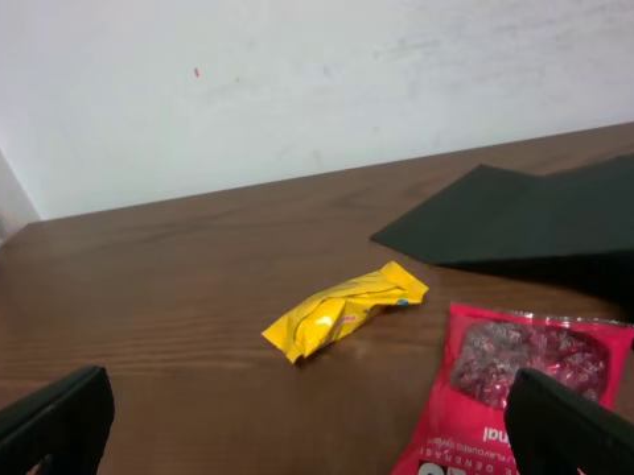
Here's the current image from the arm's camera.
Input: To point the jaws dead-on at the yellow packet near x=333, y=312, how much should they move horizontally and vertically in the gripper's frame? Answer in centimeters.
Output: 2.1 cm to the right, then 11.6 cm down
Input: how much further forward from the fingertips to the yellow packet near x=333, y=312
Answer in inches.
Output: about 7.5 in
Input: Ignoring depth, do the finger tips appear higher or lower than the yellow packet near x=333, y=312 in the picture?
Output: lower
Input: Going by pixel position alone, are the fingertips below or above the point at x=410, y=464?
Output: above
